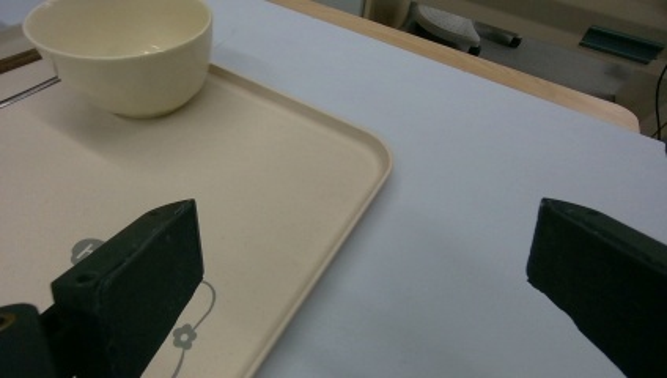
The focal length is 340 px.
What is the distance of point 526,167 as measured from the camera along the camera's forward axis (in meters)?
0.280

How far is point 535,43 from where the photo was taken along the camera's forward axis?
6.106 ft

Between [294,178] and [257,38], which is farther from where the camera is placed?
[257,38]

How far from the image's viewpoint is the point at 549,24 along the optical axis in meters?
1.156

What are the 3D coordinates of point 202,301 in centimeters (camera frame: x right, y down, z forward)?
(-6.9, 5.9, 18.0)

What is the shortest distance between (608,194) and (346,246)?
0.219m

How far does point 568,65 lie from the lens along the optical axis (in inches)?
67.97

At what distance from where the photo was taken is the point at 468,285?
204 mm

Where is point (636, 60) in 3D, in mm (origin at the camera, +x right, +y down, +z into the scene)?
(972, -410, 1089)

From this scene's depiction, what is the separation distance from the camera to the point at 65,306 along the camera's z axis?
5.4cm

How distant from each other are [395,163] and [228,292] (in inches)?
6.06

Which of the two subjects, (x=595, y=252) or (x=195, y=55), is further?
(x=195, y=55)

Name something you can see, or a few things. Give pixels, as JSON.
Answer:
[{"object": "bowl", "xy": [118, 51]}]

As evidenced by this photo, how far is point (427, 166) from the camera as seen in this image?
0.268 metres

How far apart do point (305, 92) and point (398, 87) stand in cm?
9.3

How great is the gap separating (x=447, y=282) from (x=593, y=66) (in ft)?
6.938

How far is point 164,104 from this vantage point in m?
0.253

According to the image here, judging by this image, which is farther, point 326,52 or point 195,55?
point 326,52
